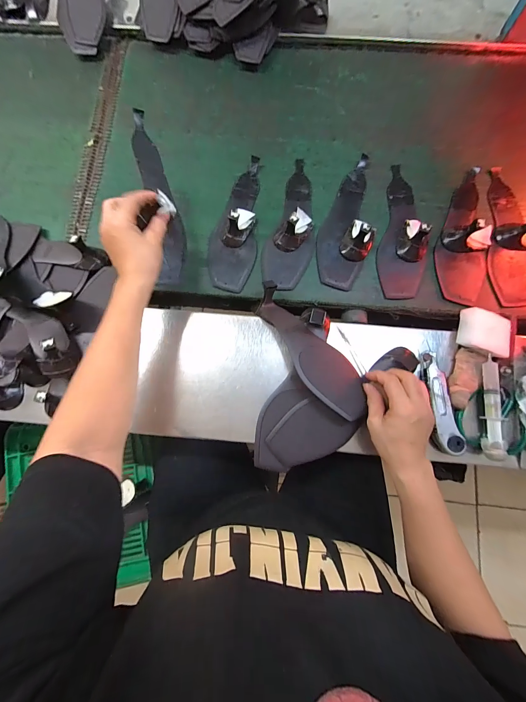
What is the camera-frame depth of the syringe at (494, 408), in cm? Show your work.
Opposite edges: (488, 356), (497, 461)
True size across the view ≈ 14.9 cm
Size in the image = √((497 − 488)² + (461 − 356)²) = 105 px
Focal length ≈ 290 px
Depth = focal length × true size ÷ size in the image = 290 × 14.9 ÷ 105 = 41.2 cm
